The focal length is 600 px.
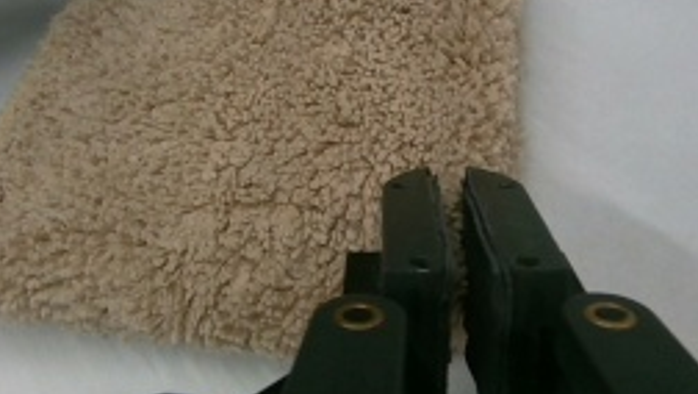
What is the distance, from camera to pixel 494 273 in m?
0.07

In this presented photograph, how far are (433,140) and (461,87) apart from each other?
0.01 metres

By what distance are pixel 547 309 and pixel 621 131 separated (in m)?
0.06

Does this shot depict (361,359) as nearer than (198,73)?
Yes

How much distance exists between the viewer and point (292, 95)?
125 mm

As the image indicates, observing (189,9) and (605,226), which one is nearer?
(605,226)

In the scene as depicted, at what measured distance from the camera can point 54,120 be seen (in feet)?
0.49

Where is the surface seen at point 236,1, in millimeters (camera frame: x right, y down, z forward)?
(-28, -50, 154)

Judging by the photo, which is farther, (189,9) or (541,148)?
(189,9)

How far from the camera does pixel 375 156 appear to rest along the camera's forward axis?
0.352 ft

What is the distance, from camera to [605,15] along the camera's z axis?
0.439 ft

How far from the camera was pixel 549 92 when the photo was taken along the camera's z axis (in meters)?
0.13

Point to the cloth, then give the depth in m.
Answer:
(256, 126), 0.122 m

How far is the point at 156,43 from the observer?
15.7 cm

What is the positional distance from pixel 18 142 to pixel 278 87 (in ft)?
0.22

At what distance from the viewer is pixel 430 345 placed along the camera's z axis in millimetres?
74

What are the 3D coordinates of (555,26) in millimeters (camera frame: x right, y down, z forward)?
(49, -40, 137)

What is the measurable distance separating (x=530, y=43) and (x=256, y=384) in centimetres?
9.5
